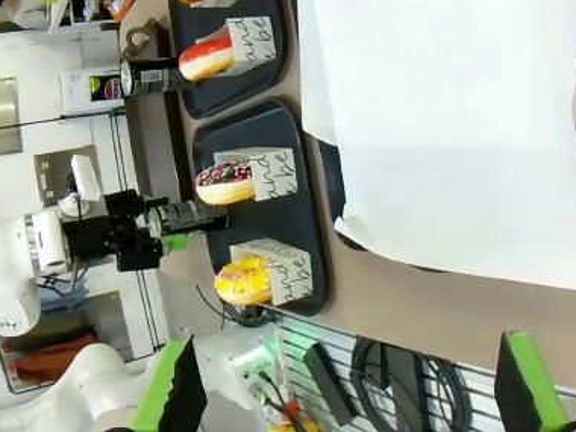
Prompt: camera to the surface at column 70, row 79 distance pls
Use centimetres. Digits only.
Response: 397.2

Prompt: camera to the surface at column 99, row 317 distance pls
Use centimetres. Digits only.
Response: 442.2

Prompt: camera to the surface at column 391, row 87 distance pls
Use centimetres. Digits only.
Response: 42.0

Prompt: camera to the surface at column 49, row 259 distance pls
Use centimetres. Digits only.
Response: 65.5

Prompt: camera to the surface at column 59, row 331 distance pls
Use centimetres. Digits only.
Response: 426.7

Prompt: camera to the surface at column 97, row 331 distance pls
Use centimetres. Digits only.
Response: 442.0

